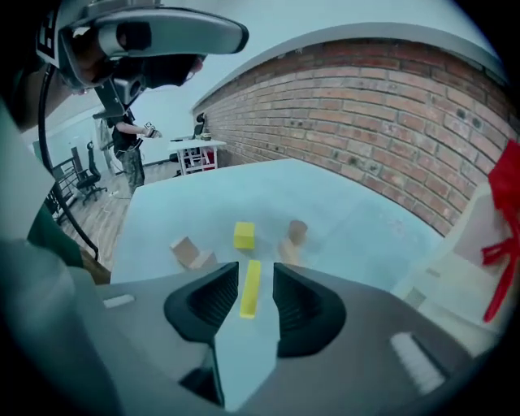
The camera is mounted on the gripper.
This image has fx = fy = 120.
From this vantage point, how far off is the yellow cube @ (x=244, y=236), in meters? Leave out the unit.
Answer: 0.18
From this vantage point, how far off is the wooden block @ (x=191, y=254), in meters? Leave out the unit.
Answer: 0.16
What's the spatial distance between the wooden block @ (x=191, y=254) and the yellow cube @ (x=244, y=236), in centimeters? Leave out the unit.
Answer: 8
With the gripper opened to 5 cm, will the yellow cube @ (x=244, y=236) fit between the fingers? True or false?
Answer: true
